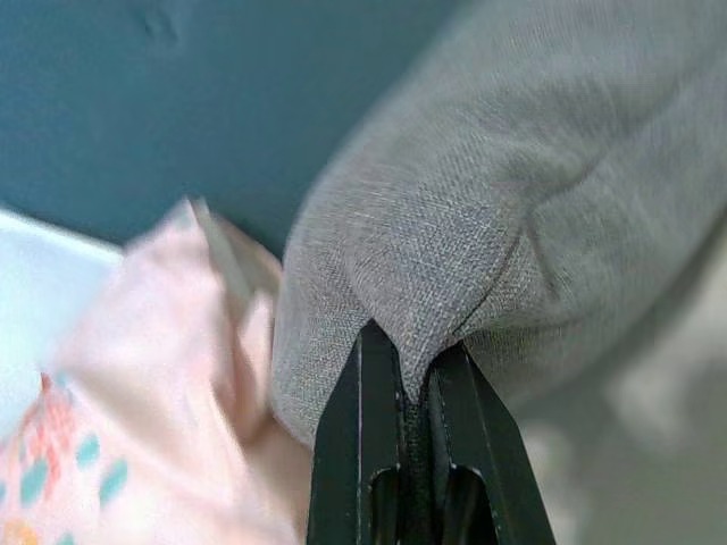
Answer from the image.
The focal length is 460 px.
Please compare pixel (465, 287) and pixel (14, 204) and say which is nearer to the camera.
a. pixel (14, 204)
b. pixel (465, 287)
b. pixel (465, 287)
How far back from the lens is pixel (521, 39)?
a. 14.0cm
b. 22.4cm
a. 14.0cm
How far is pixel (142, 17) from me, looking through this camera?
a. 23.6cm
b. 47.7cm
b. 47.7cm
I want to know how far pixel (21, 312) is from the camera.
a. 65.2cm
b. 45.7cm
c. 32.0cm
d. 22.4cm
b. 45.7cm
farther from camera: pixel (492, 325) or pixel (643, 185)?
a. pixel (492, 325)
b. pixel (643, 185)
b. pixel (643, 185)
